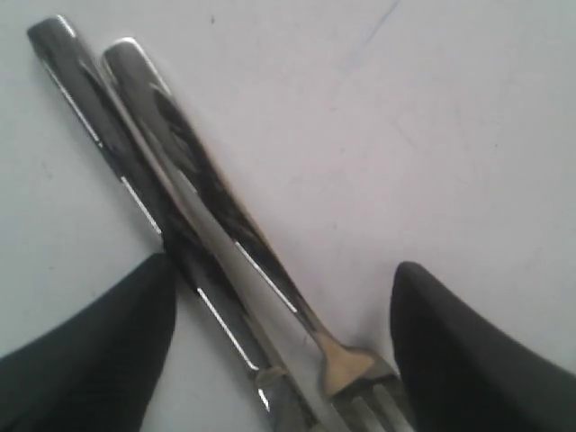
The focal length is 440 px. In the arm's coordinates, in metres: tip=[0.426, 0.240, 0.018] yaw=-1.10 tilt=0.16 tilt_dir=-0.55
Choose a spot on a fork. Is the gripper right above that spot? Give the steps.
Fork: at (361, 384)
Where the gripper would land: (285, 297)
Offset right in the image: about 0.023 m
Offset up in the image: about -0.029 m
Image right, in the arm's axes = (cos(yaw), sin(yaw)) = (cos(-1.10), sin(-1.10)) = (0.454, -0.891)
Image up, in the arm's axes = (-sin(yaw), cos(yaw)) = (0.891, 0.454)
Move = offset right * image right + offset up * image up = 0.023 * (0.454, -0.891) + (-0.029) * (0.891, 0.454) = (-0.015, -0.034) m
Goal = tip + move = (0.426, 0.240) + (-0.015, -0.034) = (0.411, 0.206) m
Distance to move = sqrt((-0.015)^2 + (-0.034)^2) = 0.037 m
Lined up (within 0.02 m)? 0.037 >= 0.02, so no
